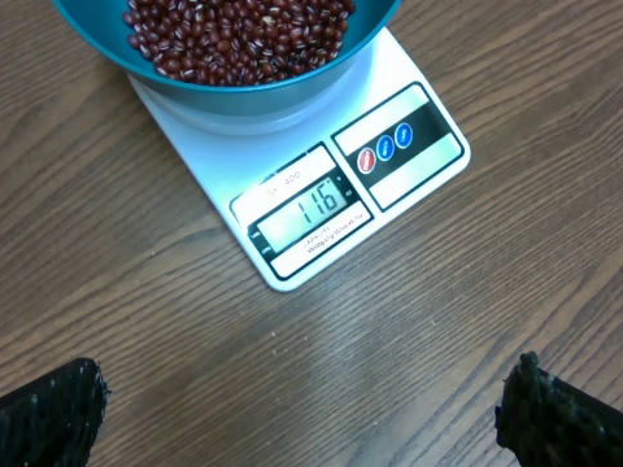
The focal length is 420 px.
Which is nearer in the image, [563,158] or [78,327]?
[78,327]

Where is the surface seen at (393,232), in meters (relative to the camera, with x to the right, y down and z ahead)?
(0.052, 0.000, 0.267)

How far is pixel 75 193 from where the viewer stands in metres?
0.257

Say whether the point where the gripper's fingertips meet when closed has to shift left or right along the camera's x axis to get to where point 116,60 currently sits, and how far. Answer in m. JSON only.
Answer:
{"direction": "left", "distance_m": 0.075}

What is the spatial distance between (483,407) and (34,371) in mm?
266

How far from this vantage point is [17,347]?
240 mm

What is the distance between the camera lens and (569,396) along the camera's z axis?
0.247 ft

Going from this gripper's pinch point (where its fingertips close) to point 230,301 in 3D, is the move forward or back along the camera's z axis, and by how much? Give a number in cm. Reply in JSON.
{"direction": "forward", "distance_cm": 15.8}

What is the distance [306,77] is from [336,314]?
0.472ft

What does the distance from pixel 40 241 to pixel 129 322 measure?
73mm

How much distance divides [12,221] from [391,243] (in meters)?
0.232

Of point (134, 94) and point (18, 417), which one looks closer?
point (18, 417)

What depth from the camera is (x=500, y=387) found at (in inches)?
10.14

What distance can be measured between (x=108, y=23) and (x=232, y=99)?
0.090m

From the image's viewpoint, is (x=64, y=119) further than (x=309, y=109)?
Yes

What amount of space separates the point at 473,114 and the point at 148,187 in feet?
0.715

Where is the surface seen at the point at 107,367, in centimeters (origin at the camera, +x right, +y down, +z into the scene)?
(-11.8, 7.8, 24.2)

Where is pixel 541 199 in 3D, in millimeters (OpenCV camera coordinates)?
(153, -23, 279)

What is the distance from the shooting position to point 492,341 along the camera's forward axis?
26.2 centimetres

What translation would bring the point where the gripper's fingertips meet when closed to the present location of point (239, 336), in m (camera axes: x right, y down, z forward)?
(-0.042, 0.027, 0.155)

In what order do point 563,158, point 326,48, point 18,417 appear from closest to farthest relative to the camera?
point 18,417 < point 326,48 < point 563,158

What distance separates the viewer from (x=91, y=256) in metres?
0.251

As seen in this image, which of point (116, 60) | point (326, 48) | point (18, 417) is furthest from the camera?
point (326, 48)

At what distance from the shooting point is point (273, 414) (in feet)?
0.804

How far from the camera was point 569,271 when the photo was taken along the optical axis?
0.894 feet

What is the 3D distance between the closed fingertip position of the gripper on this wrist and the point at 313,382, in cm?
16.4

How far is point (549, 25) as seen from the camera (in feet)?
0.985
